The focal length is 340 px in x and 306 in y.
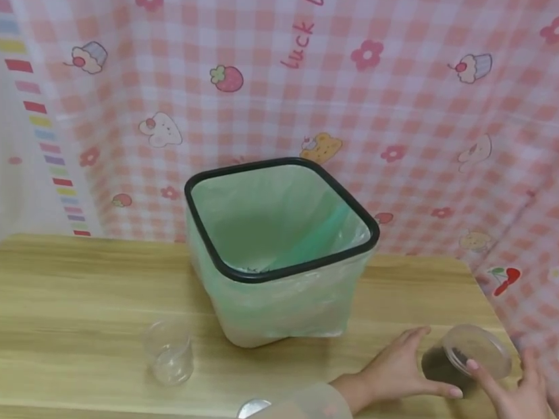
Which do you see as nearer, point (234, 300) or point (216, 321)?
point (234, 300)

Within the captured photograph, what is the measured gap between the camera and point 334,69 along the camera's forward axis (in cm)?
45.2

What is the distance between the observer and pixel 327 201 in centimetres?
53.5

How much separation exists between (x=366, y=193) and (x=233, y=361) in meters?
0.398

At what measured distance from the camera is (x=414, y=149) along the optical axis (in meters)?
0.553

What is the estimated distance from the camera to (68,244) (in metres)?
0.675

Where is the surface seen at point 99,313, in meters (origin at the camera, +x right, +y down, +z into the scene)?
(-0.318, 0.204, 0.577)

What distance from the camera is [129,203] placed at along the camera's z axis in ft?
2.106

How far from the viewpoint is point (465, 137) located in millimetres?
525

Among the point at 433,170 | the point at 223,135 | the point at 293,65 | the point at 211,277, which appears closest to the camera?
the point at 211,277

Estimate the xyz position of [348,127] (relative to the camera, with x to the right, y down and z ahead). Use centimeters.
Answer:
(10.6, -14.0, 52.4)

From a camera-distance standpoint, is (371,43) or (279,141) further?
(279,141)

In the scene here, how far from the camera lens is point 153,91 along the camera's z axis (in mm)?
479

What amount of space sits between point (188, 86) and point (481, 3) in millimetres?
366

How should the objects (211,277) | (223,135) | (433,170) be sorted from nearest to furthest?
(211,277)
(223,135)
(433,170)

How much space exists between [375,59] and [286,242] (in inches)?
12.89

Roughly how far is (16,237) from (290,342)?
2.017ft

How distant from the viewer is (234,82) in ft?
1.496

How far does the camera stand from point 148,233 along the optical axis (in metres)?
0.708

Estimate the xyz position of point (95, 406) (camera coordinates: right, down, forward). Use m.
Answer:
(-0.255, 0.305, 0.458)

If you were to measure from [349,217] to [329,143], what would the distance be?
14.2 cm

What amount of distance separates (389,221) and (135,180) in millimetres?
497

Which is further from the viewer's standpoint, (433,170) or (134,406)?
(433,170)
